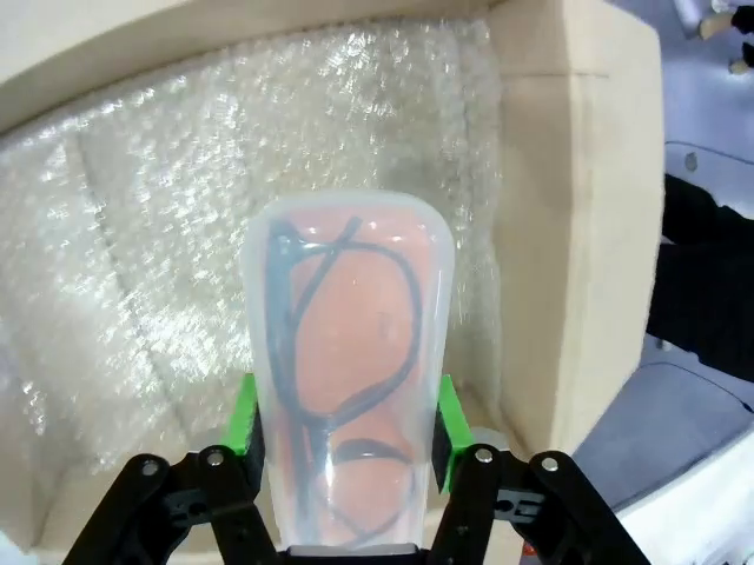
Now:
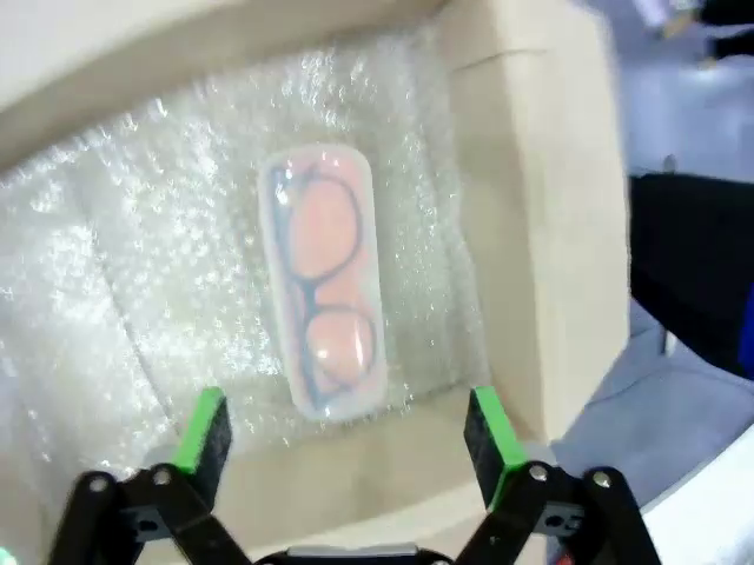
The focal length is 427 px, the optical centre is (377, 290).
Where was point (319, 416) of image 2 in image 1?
hidden
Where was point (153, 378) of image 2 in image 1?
[155, 359]
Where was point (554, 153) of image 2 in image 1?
[606, 180]
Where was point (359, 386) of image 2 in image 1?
hidden
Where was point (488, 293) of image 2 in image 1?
[512, 306]
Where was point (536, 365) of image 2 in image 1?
[553, 388]
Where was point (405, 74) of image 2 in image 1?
[453, 64]
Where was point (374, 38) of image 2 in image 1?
[422, 20]
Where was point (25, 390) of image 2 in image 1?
[21, 361]
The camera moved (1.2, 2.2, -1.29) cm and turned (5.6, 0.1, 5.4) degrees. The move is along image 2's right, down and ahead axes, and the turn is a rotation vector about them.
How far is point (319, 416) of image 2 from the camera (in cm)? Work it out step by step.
In image 1: hidden, so can't triangulate
Depth: about 25.6 cm
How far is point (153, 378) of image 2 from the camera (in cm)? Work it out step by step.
In image 1: (155, 359)
Lens distortion: too large to triangulate
Depth: about 24.6 cm
